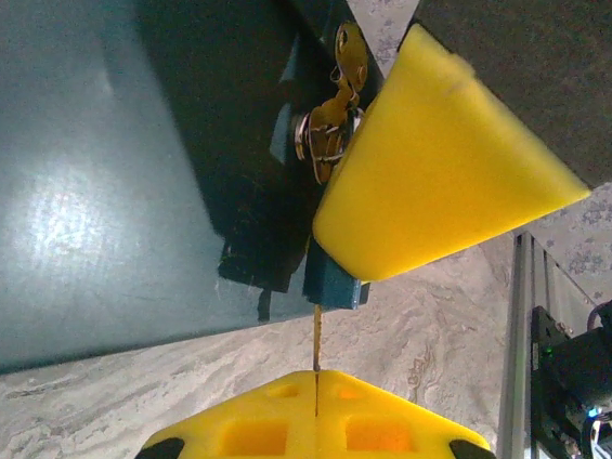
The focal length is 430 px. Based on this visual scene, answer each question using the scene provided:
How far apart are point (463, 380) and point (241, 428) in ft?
1.023

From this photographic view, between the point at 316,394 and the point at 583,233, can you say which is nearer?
the point at 316,394

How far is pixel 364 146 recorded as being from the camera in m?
0.066

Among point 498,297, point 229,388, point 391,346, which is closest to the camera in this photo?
point 229,388

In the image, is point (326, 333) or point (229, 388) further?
point (326, 333)

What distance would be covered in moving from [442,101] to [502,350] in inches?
16.41

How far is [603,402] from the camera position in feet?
1.225

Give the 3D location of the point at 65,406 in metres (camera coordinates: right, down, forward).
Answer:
(-0.091, 0.067, 0.158)

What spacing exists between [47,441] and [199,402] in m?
0.062

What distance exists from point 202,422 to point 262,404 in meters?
0.011

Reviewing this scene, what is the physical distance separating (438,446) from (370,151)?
0.045m

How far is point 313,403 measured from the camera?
2.92 inches

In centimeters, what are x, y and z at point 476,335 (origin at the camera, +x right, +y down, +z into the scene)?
(15.8, 9.8, 39.4)

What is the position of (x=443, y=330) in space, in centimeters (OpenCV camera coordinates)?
(11.7, 8.6, 36.1)

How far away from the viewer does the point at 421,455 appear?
60 millimetres

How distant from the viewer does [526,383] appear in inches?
15.37

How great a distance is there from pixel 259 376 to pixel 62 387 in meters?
0.093

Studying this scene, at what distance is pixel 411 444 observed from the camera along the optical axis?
66mm

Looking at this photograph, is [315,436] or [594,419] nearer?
[315,436]

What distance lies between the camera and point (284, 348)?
24.2cm

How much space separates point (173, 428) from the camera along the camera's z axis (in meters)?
0.067

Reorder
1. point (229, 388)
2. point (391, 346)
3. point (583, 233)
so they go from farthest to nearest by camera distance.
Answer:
point (583, 233) → point (391, 346) → point (229, 388)

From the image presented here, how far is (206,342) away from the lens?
0.697 ft
